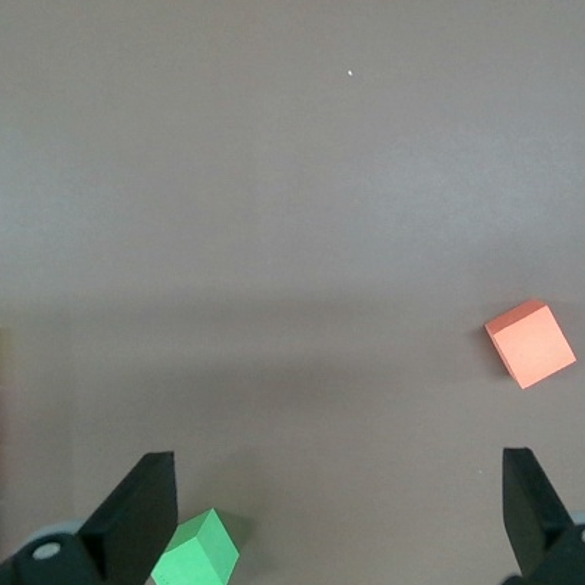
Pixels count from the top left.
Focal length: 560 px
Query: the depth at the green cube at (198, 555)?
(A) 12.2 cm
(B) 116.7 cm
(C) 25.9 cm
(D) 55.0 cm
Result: D
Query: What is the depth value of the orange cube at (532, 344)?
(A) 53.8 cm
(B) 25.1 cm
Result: A
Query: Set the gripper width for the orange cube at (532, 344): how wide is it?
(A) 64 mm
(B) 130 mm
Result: A
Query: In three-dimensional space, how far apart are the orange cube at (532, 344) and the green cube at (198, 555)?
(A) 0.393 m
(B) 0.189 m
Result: A
